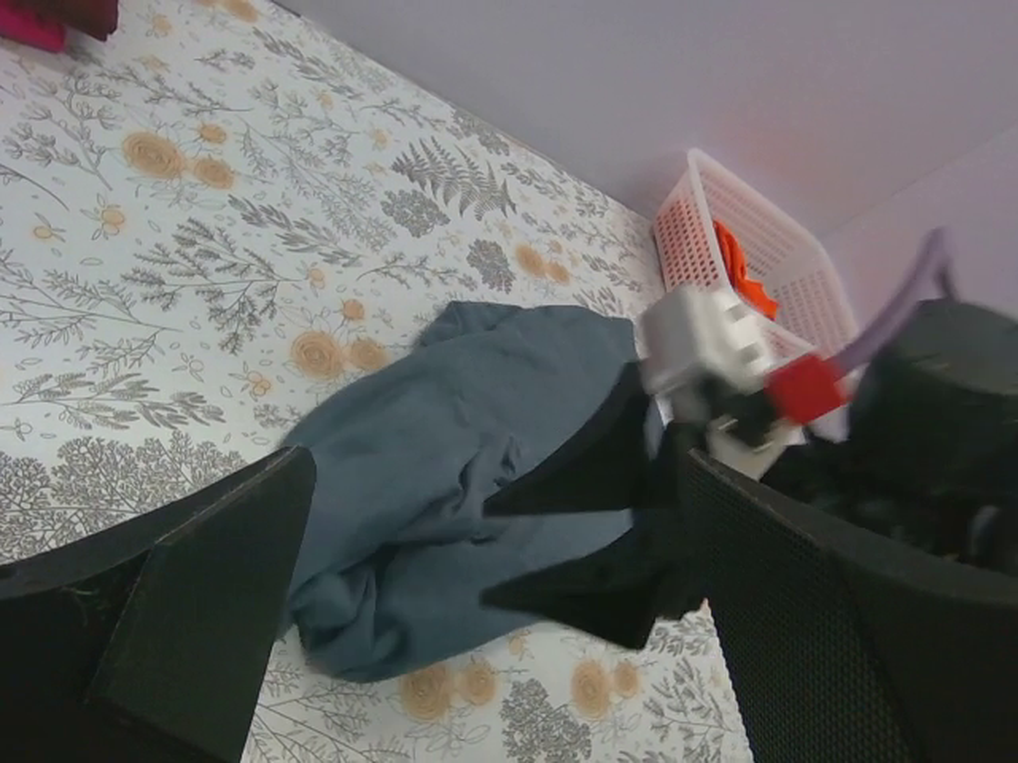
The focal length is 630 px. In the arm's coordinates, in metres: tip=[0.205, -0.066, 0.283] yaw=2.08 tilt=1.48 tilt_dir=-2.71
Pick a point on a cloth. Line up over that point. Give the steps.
Cloth: pixel (422, 437)
Where the gripper would land: (183, 635)
Error right in the image: about 0.128 m
Error up in the image: about 0.155 m
Image right, in the arm's axes = (cos(yaw), sin(yaw)) = (cos(2.08), sin(2.08)) = (-0.487, 0.873)
Image up, in the arm's axes = (-sin(yaw), cos(yaw)) = (-0.873, -0.487)
Move = error right * image right + error up * image up = 0.128 * (-0.487, 0.873) + 0.155 * (-0.873, -0.487) = (-0.198, 0.036) m
New position = tip + move = (0.205, -0.066) + (-0.198, 0.036) = (0.007, -0.030) m
Distance to move = sqrt((-0.198)^2 + 0.036^2) = 0.201 m
Lined up before the move (within 0.02 m)? 0.201 >= 0.02, so no
